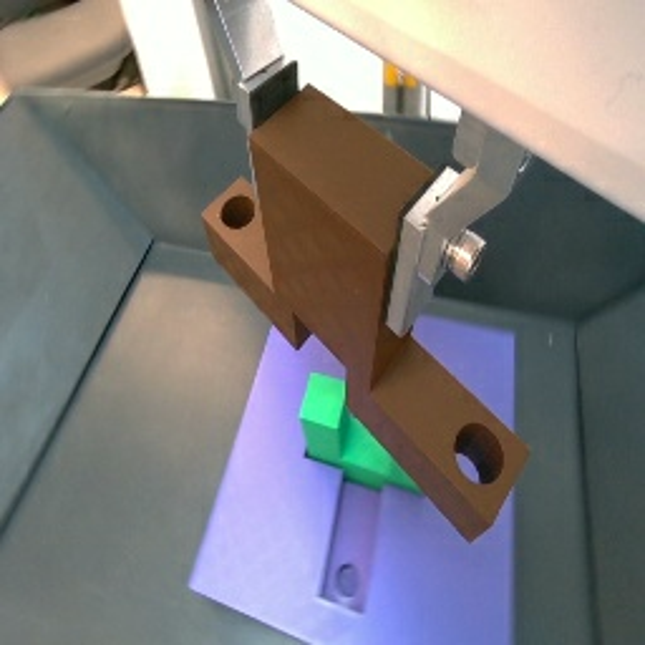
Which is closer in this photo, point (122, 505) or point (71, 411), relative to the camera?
point (122, 505)

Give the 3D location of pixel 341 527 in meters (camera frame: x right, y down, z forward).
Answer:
(0.022, 0.128, 0.326)

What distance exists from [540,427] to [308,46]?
38.6 centimetres

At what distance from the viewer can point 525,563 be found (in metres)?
0.327

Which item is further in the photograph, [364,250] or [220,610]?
[220,610]

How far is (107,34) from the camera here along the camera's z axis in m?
1.593

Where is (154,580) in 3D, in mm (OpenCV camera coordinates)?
(-146, 177, 355)

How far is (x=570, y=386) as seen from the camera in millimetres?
390

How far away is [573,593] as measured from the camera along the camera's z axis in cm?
31.5

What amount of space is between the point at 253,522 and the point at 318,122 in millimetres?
256

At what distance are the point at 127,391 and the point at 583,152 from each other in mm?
470

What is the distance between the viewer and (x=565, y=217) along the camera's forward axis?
36.4cm

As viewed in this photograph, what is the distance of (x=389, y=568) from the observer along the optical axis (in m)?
0.290

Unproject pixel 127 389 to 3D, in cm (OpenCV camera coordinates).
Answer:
(-21.6, 5.8, 44.9)

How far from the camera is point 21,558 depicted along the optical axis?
378mm

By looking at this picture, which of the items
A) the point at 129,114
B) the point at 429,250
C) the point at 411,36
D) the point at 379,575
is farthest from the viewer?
the point at 129,114

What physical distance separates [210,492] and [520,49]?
0.385 metres

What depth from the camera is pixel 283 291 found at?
0.593 ft

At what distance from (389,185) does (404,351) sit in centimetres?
7.3

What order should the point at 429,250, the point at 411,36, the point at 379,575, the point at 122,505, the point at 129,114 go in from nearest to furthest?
the point at 411,36 → the point at 429,250 → the point at 379,575 → the point at 122,505 → the point at 129,114

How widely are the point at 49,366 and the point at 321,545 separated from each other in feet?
1.142

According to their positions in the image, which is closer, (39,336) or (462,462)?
(462,462)

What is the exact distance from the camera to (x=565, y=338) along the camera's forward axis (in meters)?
0.414
